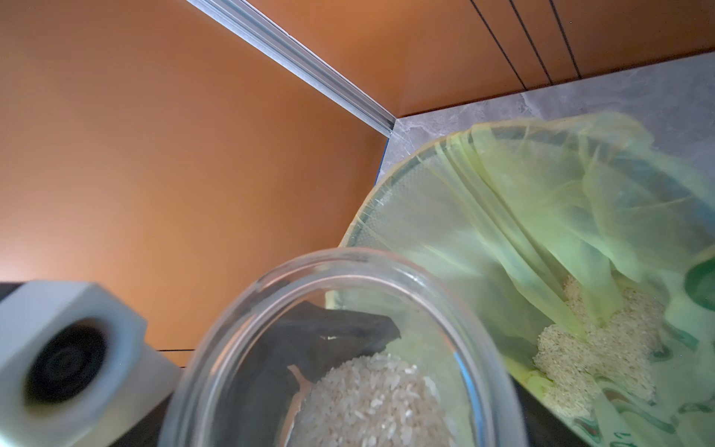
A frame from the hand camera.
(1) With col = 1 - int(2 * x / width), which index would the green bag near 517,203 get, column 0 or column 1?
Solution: Column 0
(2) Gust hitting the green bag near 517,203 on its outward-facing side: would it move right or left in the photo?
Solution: Left
